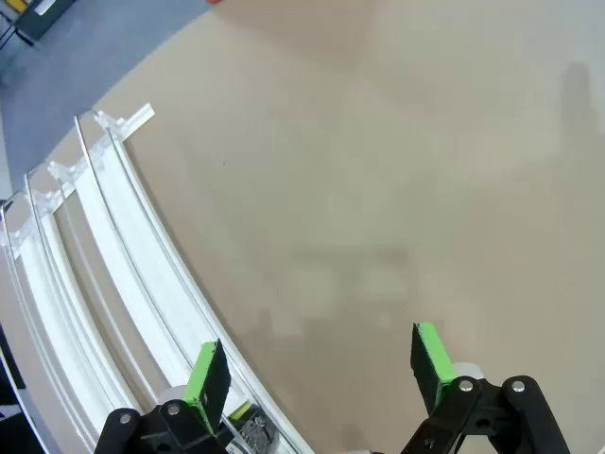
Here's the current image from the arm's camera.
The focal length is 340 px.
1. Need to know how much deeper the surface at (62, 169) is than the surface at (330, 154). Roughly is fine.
approx. 0.04 metres
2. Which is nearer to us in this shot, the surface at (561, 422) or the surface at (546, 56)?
the surface at (561, 422)
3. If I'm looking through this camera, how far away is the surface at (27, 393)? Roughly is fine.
approx. 0.27 metres
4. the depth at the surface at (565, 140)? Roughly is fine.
approx. 0.23 metres
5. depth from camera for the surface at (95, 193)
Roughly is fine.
approx. 0.29 metres
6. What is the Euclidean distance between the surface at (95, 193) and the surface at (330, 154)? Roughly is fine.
approx. 0.22 metres
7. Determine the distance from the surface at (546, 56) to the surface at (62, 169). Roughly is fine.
approx. 0.50 metres
